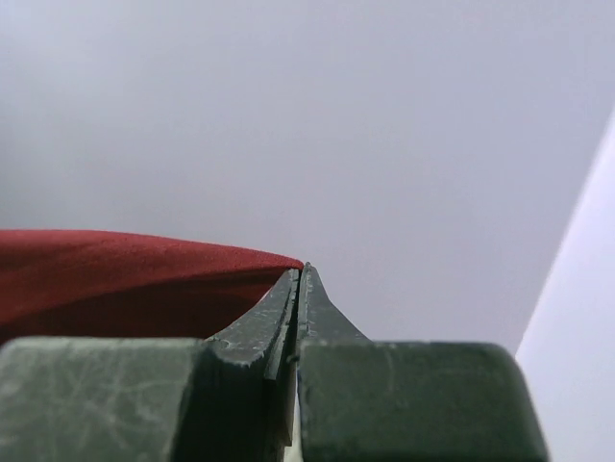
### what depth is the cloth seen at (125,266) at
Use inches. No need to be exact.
7 in

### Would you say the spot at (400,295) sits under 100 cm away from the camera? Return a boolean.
True

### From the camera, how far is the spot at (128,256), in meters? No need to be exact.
0.17 m

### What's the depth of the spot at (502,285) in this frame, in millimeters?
651 mm

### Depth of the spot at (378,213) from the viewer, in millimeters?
635 mm

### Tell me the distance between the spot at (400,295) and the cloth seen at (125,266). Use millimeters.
595 mm

